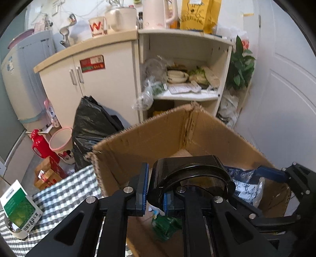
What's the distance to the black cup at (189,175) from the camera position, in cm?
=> ~7.9 cm
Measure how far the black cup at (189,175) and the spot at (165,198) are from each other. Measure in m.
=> ~0.023 m
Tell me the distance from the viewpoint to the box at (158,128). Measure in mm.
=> ~226 mm
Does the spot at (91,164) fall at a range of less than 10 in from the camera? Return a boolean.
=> False
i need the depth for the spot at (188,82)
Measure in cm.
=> ~72.1 cm
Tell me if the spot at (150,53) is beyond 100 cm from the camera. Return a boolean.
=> False
